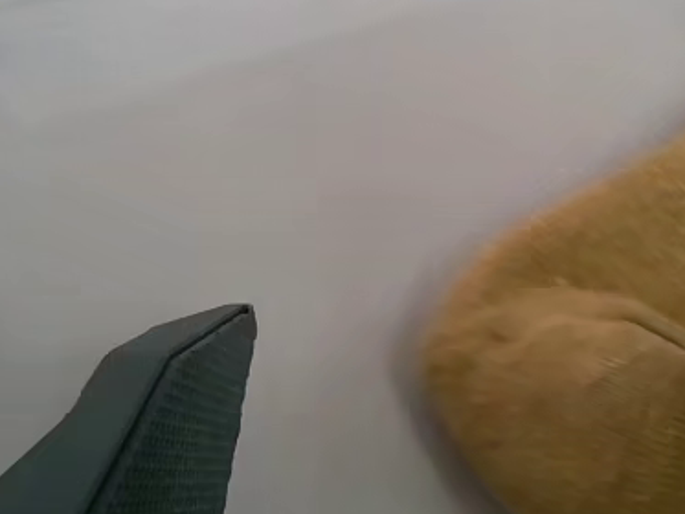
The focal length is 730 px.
please estimate depth for the point at [408, 388]
(in millimetres)
Answer: 112 millimeters
the depth at the point at [515, 206]? (in millimetres)
Answer: 137 millimeters
Estimate how far from the lens the point at [24, 2] is. (in millimetres)
Answer: 161 millimeters
distance from camera to the point at [494, 511]? (in millimetres)
Answer: 102 millimeters
Next: the point at [59, 459] or the point at [579, 189], which is closer to the camera?
Answer: the point at [59, 459]
Give me the range from the camera to the point at [654, 289]. (in millimetres)
Answer: 127 millimeters
